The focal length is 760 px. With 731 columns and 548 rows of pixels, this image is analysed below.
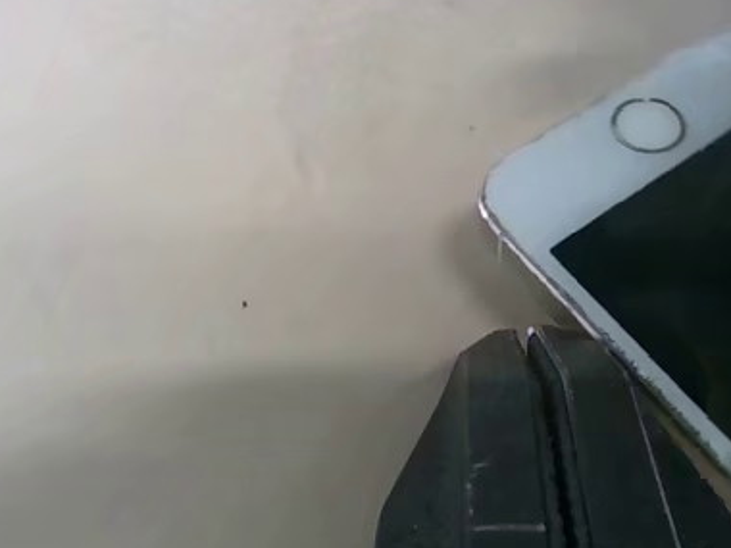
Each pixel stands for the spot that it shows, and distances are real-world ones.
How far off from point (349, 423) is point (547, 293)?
1.22 inches

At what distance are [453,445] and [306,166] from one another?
0.219 feet

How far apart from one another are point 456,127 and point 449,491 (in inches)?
2.90

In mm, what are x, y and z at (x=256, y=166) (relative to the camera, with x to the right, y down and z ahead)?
(-17, -17, 125)

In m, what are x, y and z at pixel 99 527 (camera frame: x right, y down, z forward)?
(-0.033, 0.032, 0.096)

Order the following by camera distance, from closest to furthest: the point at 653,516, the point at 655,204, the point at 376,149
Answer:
the point at 653,516
the point at 655,204
the point at 376,149

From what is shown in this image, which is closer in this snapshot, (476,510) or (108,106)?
(476,510)

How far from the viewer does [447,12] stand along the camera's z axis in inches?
5.43

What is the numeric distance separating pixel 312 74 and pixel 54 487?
77 mm

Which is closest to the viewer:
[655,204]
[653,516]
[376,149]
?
[653,516]

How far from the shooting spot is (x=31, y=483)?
0.101 meters

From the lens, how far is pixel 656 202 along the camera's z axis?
0.099 meters

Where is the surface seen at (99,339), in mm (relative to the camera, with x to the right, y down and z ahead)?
(-37, 9, 112)

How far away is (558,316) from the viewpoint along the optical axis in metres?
0.100

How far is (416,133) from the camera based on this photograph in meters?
0.124

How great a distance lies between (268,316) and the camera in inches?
4.33

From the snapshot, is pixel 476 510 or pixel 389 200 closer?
pixel 476 510

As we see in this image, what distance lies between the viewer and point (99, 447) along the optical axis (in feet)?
0.337

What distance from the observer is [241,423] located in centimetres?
10.1

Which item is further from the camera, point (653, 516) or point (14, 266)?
point (14, 266)

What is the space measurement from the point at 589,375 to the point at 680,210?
0.035 m

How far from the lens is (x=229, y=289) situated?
0.372 feet
